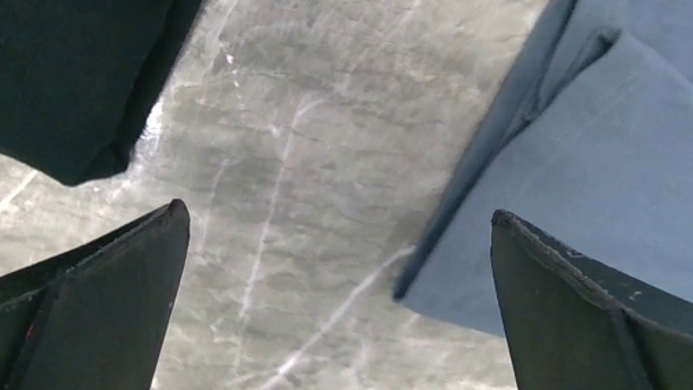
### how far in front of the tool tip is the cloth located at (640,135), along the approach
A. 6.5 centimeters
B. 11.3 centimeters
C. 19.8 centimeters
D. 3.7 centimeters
A.

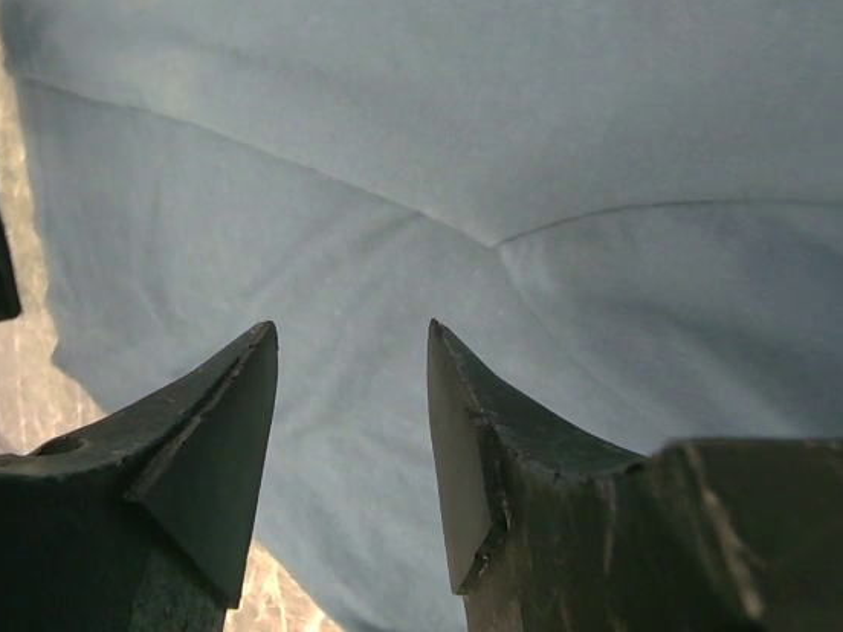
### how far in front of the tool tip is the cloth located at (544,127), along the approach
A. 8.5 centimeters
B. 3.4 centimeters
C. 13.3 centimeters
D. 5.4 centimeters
D.

